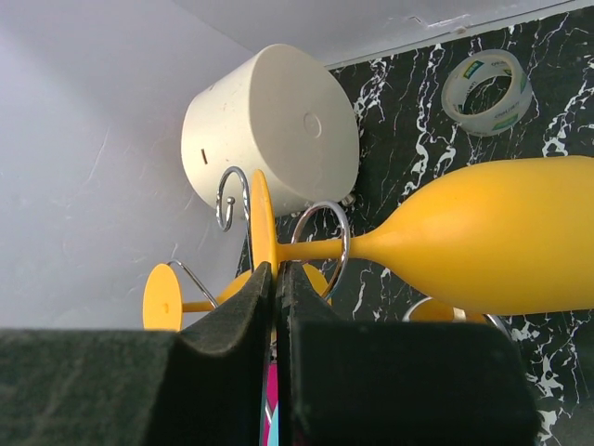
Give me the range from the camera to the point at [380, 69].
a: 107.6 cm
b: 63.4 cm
b
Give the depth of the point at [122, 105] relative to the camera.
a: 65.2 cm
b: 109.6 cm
a
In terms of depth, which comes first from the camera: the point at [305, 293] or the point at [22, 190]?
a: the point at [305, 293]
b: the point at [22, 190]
a
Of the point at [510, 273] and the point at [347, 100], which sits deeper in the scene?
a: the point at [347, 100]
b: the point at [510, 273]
a
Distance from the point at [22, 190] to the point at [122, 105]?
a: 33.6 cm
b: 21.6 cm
b
